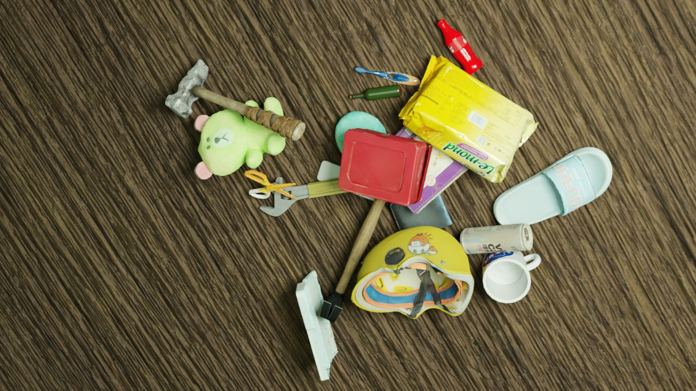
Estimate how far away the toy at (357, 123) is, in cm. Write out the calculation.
Edges: (335, 141), (381, 122)
Actual size ≈ 10.1 cm
Apparent size = √((381 - 335)² + (141 - 122)²) = 50 px
Focal length ≈ 580 px
Distance from the camera = focal length · actual size / apparent size = 580 · 10.1 / 50 = 117.2 cm
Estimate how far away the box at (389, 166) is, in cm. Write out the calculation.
Edges: (341, 156), (425, 175)
Actual size ≈ 16.7 cm
Apparent size = √((425 - 341)² + (175 - 156)²) = 86 px
Distance from the camera = focal length · actual size / apparent size = 580 · 16.7 / 86 = 112.6 cm
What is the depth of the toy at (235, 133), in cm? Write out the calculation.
Edges: (195, 167), (286, 142)
Actual size ≈ 19.2 cm
Apparent size = √((286 - 195)² + (167 - 142)²) = 94 px
Distance from the camera = focal length · actual size / apparent size = 580 · 19.2 / 94 = 118.5 cm
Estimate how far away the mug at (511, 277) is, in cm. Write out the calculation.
Edges: (483, 264), (539, 264)
Actual size ≈ 11.3 cm
Apparent size = 539 - 483 = 56 px
Distance from the camera = focal length · actual size / apparent size = 580 · 11.3 / 56 = 117.0 cm
